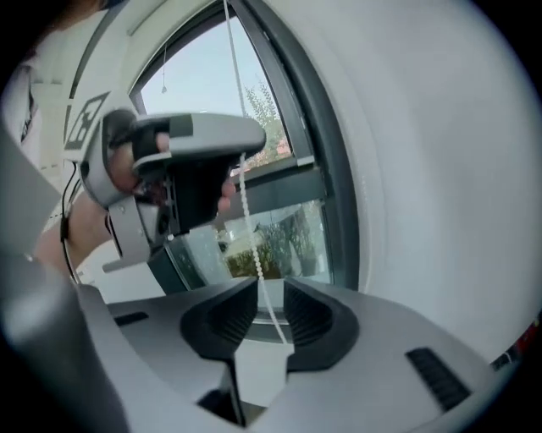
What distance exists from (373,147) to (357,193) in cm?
8.1

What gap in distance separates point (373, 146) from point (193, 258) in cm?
85.2

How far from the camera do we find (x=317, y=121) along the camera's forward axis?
0.172 meters

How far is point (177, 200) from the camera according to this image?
0.112 metres

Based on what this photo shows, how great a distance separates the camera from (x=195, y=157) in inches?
3.02

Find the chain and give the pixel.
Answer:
(246, 216)

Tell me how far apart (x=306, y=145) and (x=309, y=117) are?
0.172 feet

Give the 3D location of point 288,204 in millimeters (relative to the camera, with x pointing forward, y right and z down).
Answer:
(268, 35, -20)

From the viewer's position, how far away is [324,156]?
0.192 metres

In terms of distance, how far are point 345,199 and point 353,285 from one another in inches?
7.34

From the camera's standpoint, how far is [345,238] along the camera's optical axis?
20.5 centimetres

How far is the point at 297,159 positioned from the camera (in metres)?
0.225

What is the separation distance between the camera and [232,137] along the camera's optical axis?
0.082 m

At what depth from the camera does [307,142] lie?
21.4 centimetres

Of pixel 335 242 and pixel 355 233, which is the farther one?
pixel 335 242

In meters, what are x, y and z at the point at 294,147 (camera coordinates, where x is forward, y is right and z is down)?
(0.221, 0.042, -0.123)

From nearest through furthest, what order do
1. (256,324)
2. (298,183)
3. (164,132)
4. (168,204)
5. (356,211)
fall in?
(164,132) → (168,204) → (356,211) → (298,183) → (256,324)

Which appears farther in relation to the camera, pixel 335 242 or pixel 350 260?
pixel 335 242
